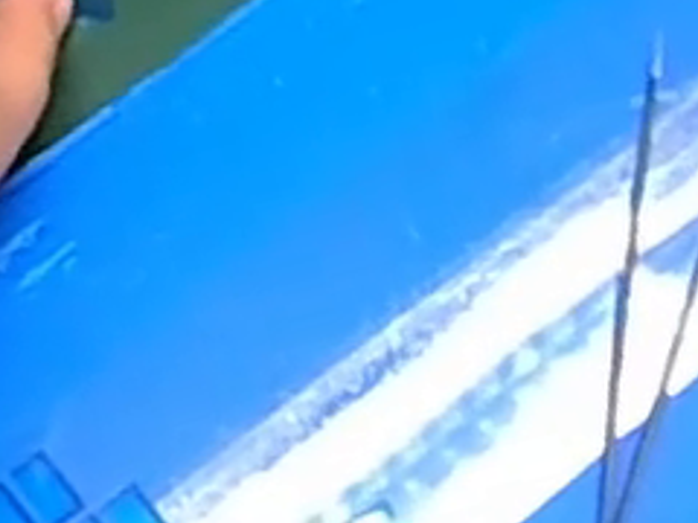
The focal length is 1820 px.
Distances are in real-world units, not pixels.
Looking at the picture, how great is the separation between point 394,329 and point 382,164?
0.113 feet

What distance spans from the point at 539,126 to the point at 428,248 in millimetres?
34

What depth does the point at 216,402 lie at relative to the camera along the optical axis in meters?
0.356

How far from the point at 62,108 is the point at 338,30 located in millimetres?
58

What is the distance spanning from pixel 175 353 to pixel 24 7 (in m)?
0.073

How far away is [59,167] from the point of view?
367mm

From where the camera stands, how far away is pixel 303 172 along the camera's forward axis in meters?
0.370

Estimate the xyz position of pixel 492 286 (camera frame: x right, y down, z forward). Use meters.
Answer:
(0.028, 0.005, 0.359)

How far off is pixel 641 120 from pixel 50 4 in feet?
0.390

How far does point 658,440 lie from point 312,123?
0.311ft

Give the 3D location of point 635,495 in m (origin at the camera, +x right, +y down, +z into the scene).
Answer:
(0.055, 0.045, 0.348)

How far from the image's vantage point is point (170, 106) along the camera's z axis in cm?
37.2

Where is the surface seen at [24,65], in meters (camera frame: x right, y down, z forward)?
(-0.061, -0.037, 0.351)

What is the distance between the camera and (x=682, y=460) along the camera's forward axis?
349 millimetres

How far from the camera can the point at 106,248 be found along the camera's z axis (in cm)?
36.5

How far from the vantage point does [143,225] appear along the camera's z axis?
36.6cm

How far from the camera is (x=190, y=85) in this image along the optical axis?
37.2 centimetres

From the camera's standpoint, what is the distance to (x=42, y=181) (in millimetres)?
367
